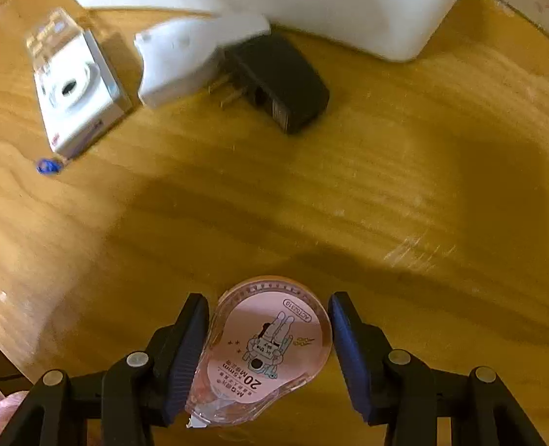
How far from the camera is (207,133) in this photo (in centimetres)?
15.9

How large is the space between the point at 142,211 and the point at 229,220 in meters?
0.049

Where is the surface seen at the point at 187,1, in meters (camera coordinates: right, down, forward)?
(-0.060, -0.154, 0.162)

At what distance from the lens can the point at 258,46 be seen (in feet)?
0.467

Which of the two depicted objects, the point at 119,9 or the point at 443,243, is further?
the point at 119,9

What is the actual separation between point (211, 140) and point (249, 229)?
0.175ft

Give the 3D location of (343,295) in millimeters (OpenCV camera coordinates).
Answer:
(27, 28, 113)

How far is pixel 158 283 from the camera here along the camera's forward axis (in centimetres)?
14.8

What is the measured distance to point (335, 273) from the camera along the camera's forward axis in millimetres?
145

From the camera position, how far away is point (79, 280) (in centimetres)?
14.9

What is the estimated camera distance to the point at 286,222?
150 mm

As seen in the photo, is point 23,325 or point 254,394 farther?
point 23,325

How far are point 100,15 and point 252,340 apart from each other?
0.278 m

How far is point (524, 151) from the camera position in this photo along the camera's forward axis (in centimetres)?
15.2

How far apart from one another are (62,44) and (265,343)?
24.3 cm

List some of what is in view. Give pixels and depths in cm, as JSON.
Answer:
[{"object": "tape dispenser", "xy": [267, 354], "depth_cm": 10.6}]

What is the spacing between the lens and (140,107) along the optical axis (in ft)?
0.539

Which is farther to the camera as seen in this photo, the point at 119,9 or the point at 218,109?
the point at 119,9
